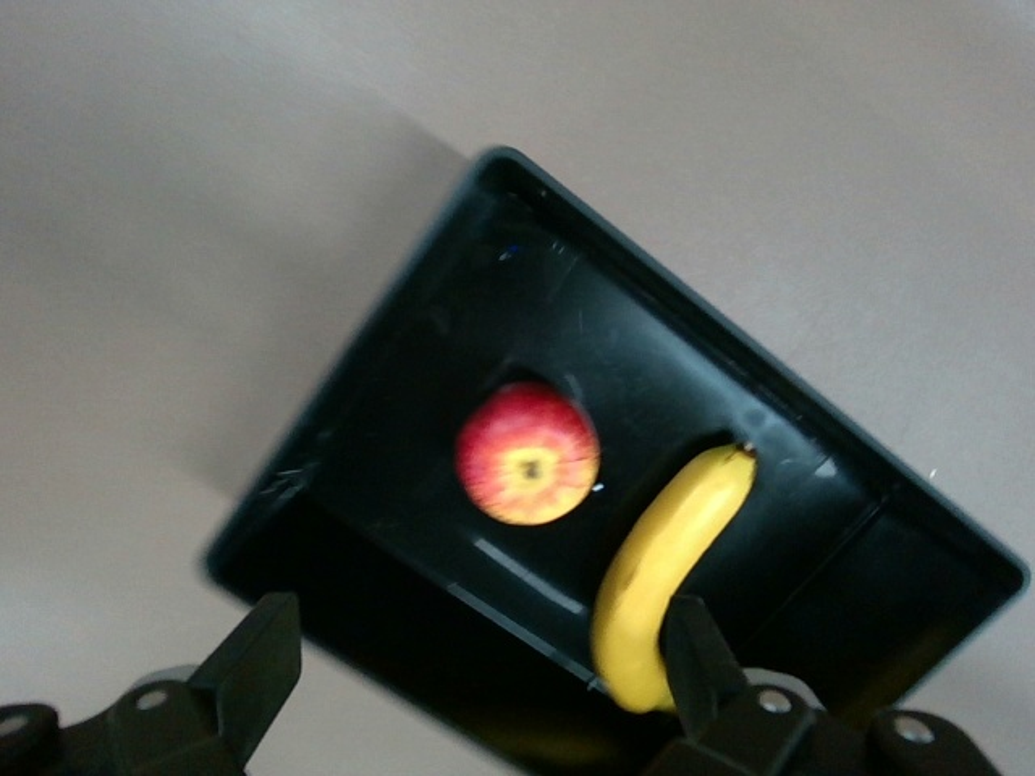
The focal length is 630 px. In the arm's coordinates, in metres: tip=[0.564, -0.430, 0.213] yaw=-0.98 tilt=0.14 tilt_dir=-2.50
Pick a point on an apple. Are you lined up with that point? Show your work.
Apple: at (526, 445)
Going straight down, the gripper lands at: (499, 453)
Offset right in the picture ≈ 0.013 m
Offset up in the picture ≈ 0.005 m
Picture right, in the arm's axes = (cos(yaw), sin(yaw)) = (cos(-0.98), sin(-0.98)) = (0.557, -0.830)
Picture up, in the arm's axes = (-sin(yaw), cos(yaw)) = (0.830, 0.557)
Move = offset right × picture right + offset up × picture up = 0.013 × (0.557, -0.830) + 0.005 × (0.830, 0.557) = (0.011, -0.008) m
Target = tip + move = (0.564, -0.430) + (0.011, -0.008) = (0.575, -0.438) m
Distance to move = √(0.011² + (-0.008)²) = 0.014 m
Lined up (within 0.02 m)? 0.014 < 0.02, so yes
